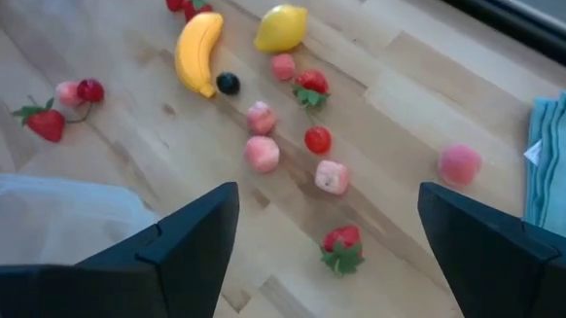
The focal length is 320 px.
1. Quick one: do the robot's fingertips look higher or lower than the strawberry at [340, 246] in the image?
In the image, the robot's fingertips appear higher than the strawberry at [340, 246].
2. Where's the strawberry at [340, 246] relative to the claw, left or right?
Right for the strawberry at [340, 246].
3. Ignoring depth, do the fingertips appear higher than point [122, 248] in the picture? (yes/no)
Yes.
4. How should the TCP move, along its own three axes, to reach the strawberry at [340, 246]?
Go 1.5 centimetres right, 10.6 centimetres down and 10.4 centimetres forward.
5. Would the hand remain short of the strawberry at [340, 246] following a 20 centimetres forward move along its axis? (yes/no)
no
